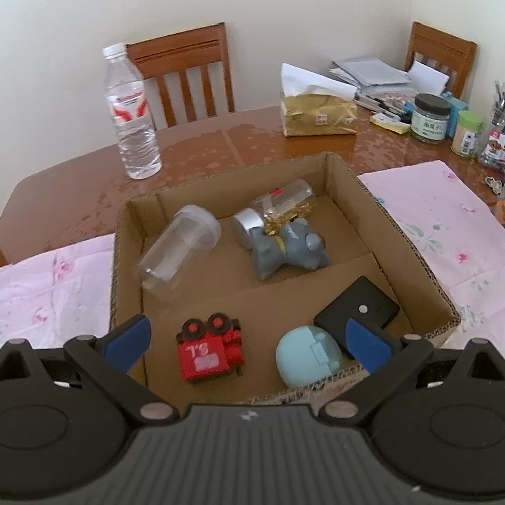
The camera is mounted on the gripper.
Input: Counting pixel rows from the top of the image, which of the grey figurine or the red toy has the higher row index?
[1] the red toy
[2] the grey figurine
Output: [1]
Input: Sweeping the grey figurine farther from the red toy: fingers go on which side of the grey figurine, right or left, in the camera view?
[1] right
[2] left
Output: [2]
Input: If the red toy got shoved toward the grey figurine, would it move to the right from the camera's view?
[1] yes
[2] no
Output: [1]
